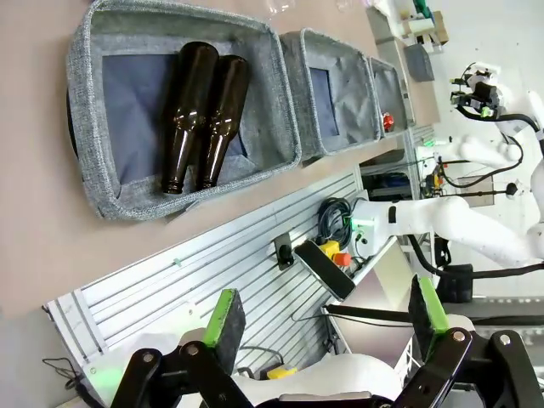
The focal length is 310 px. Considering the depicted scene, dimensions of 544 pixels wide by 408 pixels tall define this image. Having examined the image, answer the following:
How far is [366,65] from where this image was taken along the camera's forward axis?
2.123 feet

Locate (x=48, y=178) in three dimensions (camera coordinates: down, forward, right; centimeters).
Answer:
(-3.1, 25.6, -23.0)

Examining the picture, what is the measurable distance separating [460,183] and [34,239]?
282.2 cm

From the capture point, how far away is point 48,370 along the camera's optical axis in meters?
0.837

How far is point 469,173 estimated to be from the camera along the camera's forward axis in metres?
2.286

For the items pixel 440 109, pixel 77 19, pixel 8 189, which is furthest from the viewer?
pixel 440 109

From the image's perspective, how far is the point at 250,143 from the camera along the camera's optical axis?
1.535ft

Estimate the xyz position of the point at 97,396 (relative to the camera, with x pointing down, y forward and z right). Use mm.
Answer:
(309, 381, -288)

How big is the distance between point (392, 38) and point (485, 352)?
195.3cm

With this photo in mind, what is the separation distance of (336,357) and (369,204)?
775mm

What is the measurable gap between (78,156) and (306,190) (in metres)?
0.663

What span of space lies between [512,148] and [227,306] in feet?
6.749

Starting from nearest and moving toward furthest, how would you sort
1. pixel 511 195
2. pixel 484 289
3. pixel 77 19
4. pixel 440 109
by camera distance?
1. pixel 77 19
2. pixel 511 195
3. pixel 440 109
4. pixel 484 289

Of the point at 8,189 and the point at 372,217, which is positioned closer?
the point at 8,189

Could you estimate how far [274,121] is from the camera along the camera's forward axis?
1.471ft

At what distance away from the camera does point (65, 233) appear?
10.61 inches

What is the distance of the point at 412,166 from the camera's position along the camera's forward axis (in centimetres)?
184.8

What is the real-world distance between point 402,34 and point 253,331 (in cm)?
199.6

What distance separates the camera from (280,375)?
25.66 inches

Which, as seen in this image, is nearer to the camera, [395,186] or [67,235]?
[67,235]

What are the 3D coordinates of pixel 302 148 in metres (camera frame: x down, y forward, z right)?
(-0.099, 0.500, 0.049)

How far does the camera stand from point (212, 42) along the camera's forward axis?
41.2 centimetres

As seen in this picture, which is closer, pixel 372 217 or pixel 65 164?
pixel 65 164
